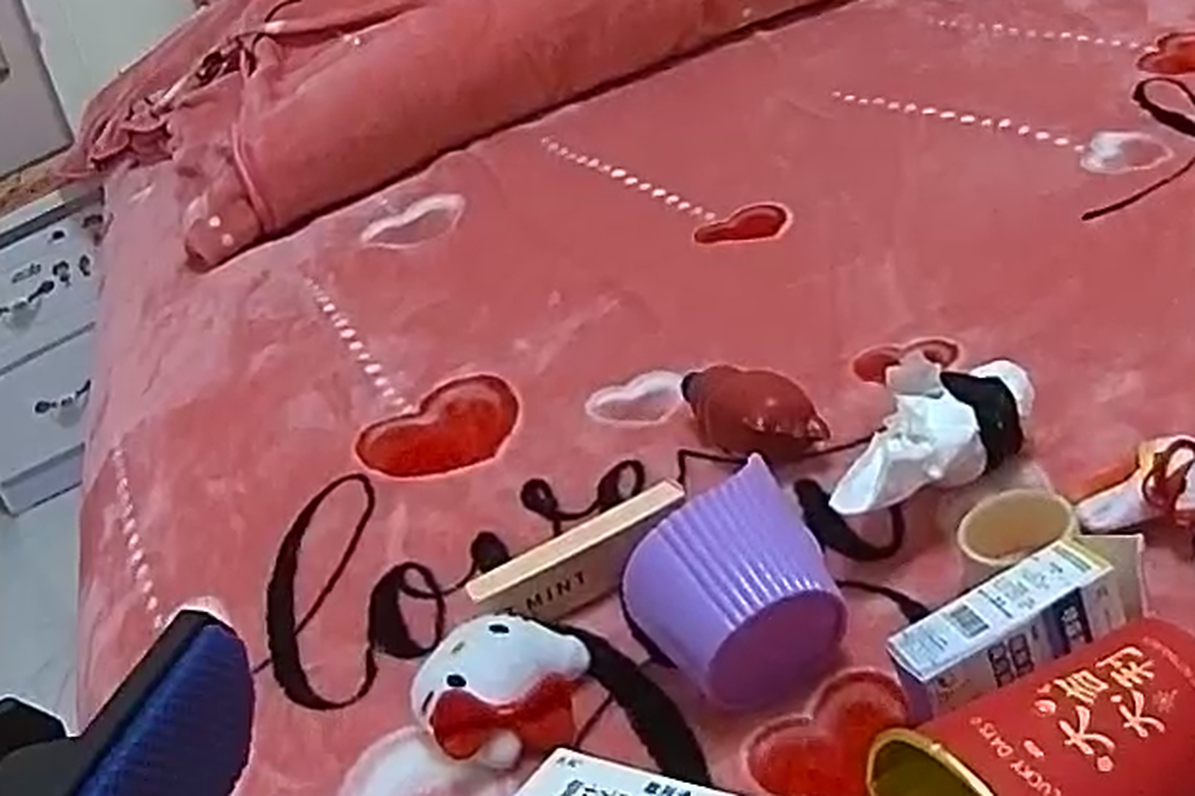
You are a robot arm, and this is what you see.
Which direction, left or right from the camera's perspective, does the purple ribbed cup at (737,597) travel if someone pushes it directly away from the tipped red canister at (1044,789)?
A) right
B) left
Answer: B
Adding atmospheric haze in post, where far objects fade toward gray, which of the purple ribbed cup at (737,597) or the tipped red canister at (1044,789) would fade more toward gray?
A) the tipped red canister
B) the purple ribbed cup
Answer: B
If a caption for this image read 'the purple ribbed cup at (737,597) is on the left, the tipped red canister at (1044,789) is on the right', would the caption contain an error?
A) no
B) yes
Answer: A
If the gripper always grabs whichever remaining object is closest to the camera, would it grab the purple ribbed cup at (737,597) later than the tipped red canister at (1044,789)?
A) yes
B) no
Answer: A
